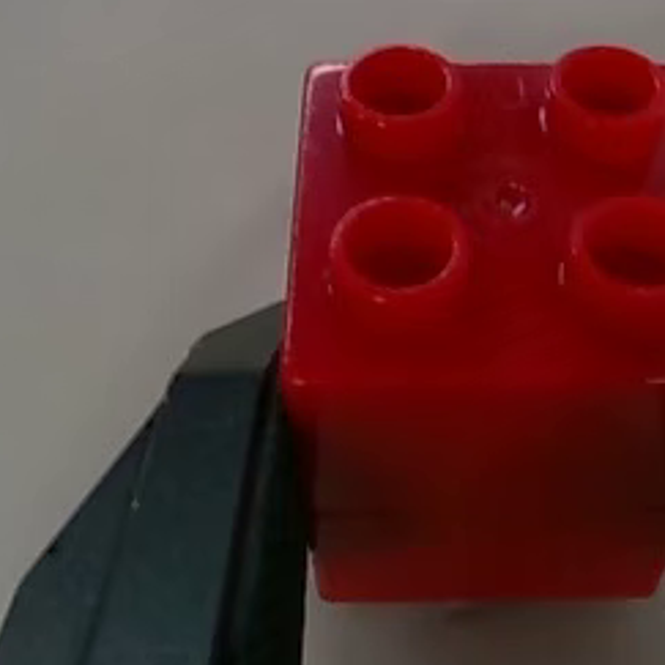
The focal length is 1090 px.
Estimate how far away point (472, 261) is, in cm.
7.4
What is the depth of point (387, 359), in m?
0.071
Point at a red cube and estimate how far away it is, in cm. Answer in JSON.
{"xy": [521, 365], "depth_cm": 7.2}
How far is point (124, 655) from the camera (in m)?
0.058
